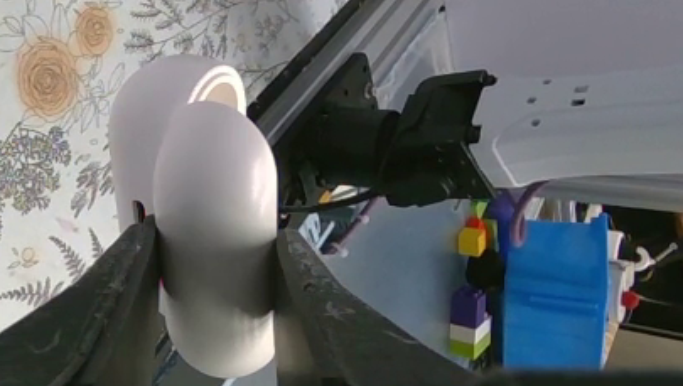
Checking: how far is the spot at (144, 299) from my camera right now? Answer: about 11.2 centimetres
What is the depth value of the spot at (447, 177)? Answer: about 51.4 centimetres
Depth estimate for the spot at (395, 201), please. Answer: about 55.3 centimetres
